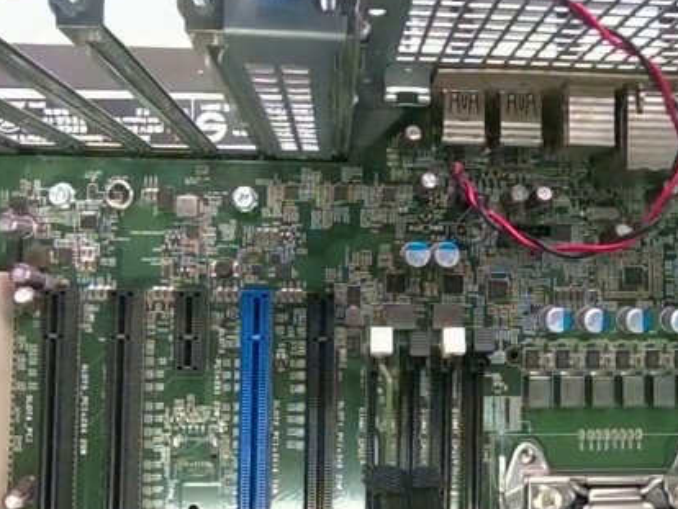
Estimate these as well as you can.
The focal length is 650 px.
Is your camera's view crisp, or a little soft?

A little soft and grainy.

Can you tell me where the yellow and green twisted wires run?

The twisted wires are red and black, at the upper right.

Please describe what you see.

I see the inside of a computer, with a green circuit board holding expansion slots, memory slots and many small components, below a metal case panel and a twisted pair of wires.

how far away is the green motherboard at 506,272 from the camera in this shot
Answer in a sentence.

Along the camera's viewing axis, the green motherboard at 506,272 is 21.2 cm out.

